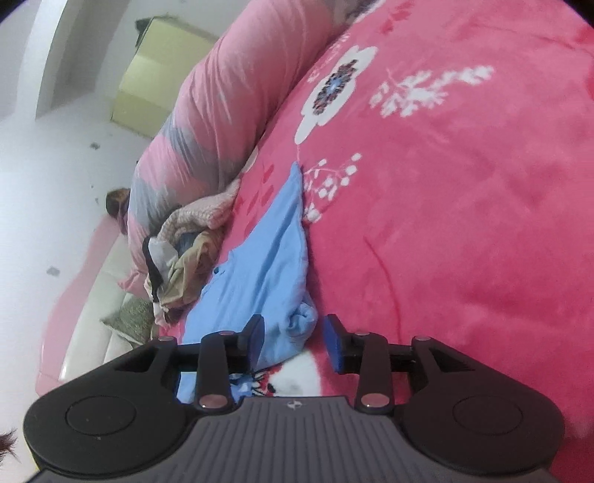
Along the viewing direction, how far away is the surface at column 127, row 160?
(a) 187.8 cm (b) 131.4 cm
(a) 187.8 cm

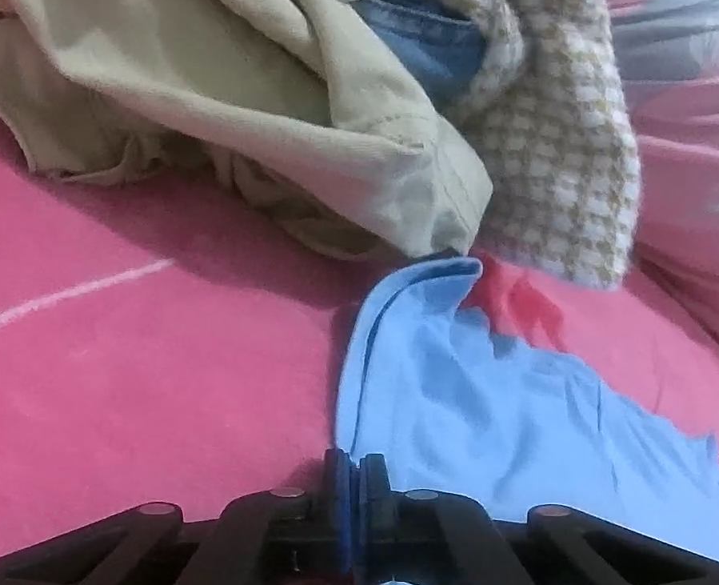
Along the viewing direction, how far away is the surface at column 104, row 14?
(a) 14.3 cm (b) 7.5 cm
(a) 14.3 cm

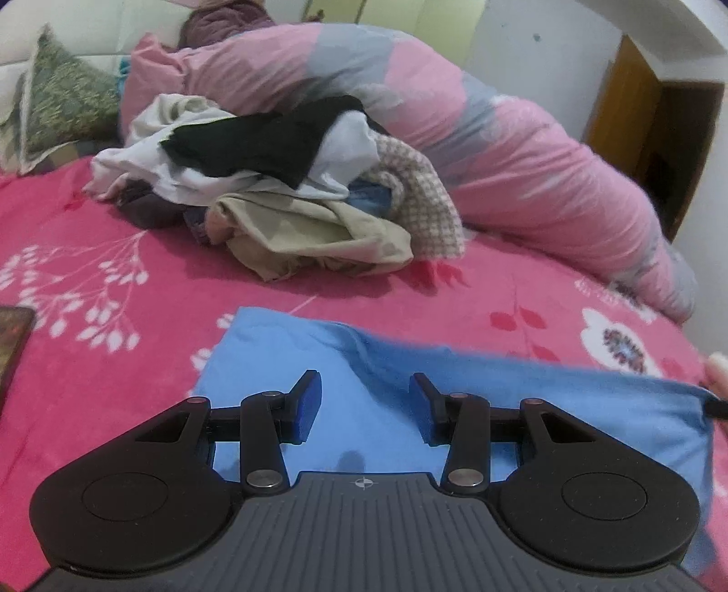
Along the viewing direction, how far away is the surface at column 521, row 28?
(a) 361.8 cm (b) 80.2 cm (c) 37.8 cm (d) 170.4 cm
(d) 170.4 cm

